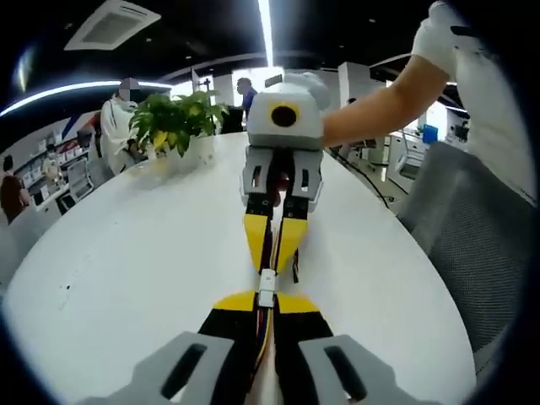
Tell me: the white table at 126,253 or the small white JST connector at 267,285, which is nearer the camera?
Answer:
The small white JST connector.
How far is the spot at pixel 234,171 from where the picture was taken? No need to be exact.
Answer:
53 cm.
I'd like the distance from the camera to the potted plant at 173,122. No need to be exact.
Answer:
47 cm.
Give me the range from the camera to the spot at pixel 137,238. No need to be exact.
Answer:
26 cm.
need distance the small white JST connector at 267,285 to the potted plant at 173,122
No need to be exact.
Answer:
57 cm.
How far is the spot at pixel 250,158 from me, looking through this camera? No need to be exact.
Answer:
18 cm.
Between the white table at 126,253 and the spot at pixel 137,238, how far is it? No need to be exact.
Answer:
4 cm.
What's the distance between the spot at pixel 385,208 and the spot at pixel 250,158? No need to be exact.
Answer:
28 cm.
